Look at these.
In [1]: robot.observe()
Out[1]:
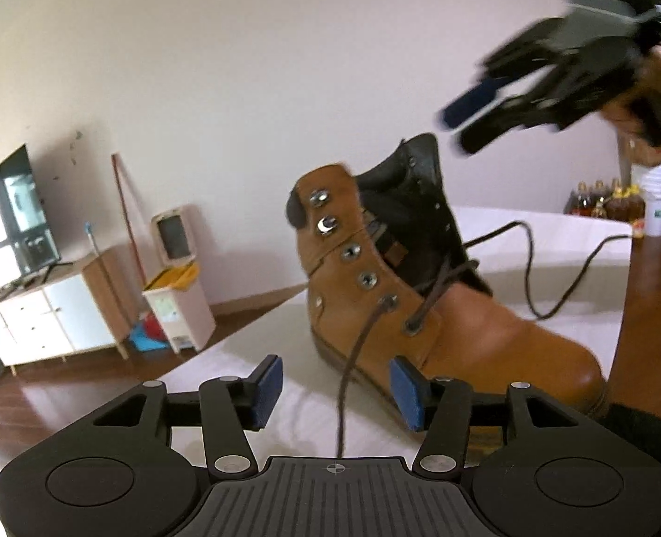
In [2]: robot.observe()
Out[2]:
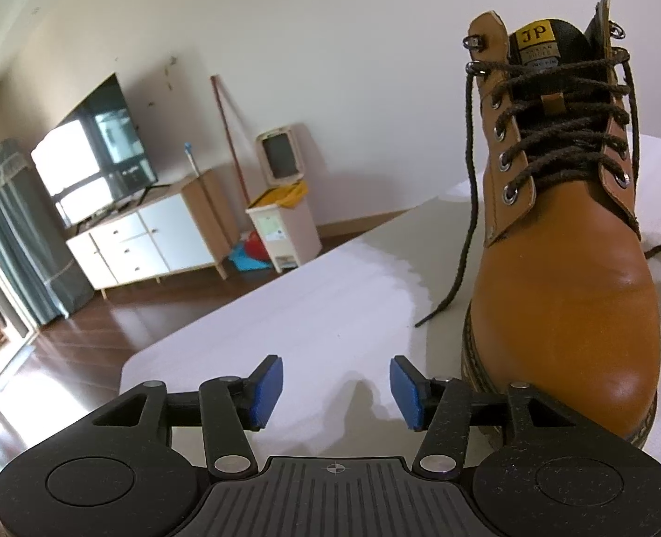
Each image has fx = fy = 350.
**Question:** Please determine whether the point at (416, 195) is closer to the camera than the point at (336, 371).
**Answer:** No.

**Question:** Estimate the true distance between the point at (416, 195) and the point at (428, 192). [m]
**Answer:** Around 0.07 m.

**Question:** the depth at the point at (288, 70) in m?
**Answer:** Around 1.61 m.

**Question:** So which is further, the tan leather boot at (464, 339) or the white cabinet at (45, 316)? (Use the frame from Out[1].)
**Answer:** The white cabinet.

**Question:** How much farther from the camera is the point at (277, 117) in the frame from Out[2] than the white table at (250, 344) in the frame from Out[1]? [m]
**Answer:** 1.35 m.

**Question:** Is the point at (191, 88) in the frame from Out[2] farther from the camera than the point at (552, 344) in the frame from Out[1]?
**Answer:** Yes.

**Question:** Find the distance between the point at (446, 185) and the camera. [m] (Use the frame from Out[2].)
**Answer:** Around 1.77 m.

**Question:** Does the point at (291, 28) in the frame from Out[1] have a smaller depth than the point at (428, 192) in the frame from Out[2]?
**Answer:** Yes.

